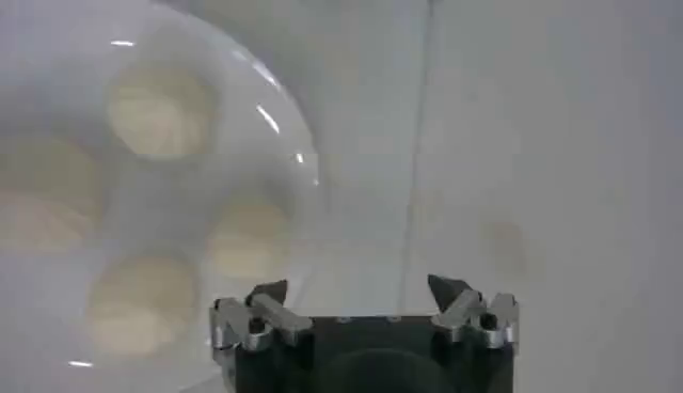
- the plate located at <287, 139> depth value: 37 centimetres.
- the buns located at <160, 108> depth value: 31 centimetres.
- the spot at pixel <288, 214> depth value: 38 centimetres.
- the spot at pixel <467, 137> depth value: 46 centimetres.
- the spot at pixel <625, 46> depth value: 33 centimetres.
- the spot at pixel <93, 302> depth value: 28 centimetres.
